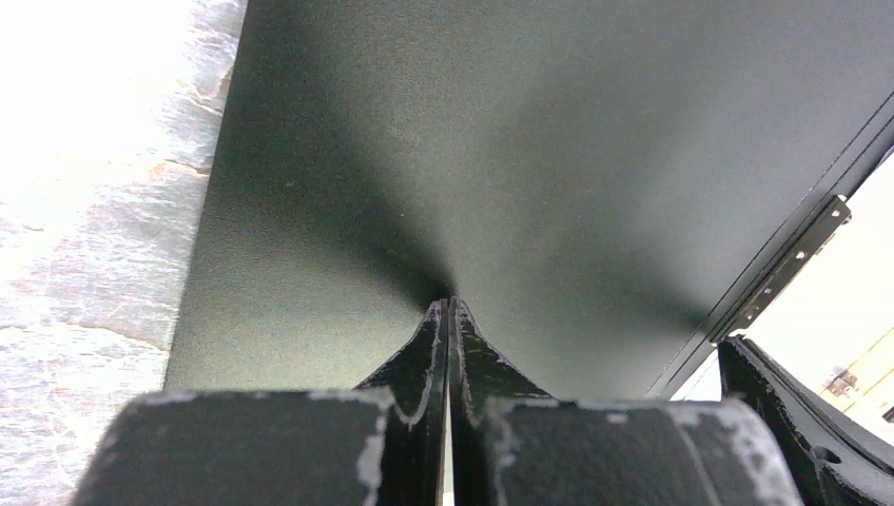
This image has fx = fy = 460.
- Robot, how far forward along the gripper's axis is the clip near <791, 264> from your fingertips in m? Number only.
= 0.066
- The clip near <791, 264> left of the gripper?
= No.
